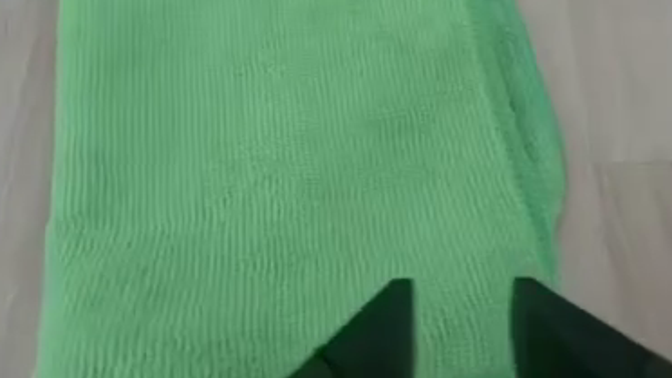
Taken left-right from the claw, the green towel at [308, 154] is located 4 centimetres to the left.
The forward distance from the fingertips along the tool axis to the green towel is 8 centimetres.
